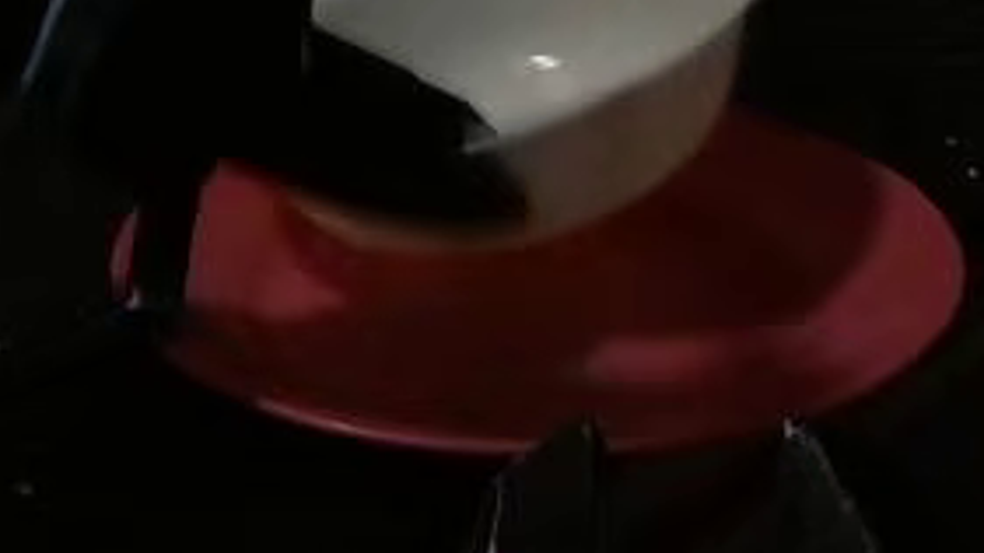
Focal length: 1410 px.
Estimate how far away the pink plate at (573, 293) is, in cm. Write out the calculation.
Physical span ≈ 18.9 cm
Opposite edges: (181, 334), (961, 253)
Span in pixels = √((961 − 181)² + (334 − 253)²) = 784 px
Distance from the camera = focal length × physical span ÷ span in pixels = 1410 × 18.9 ÷ 784 = 34.0 cm
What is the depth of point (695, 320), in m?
0.34
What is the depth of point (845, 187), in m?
0.39
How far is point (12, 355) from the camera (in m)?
0.35
